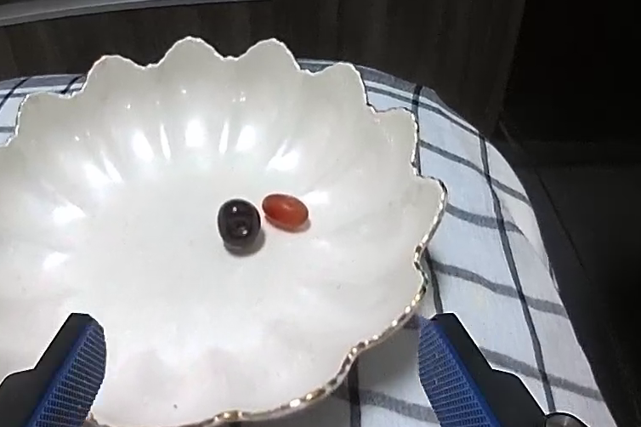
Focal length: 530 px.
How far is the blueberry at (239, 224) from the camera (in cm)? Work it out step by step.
Actual size ~ 3.2 cm
Endpoints: (239, 199), (239, 253)
Apparent size = 253 - 199 = 54 px
Depth = focal length * actual size / apparent size = 530 * 3.2 / 54 = 31.4 cm
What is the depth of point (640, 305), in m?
0.488
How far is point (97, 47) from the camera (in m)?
0.812
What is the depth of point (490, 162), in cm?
36.6
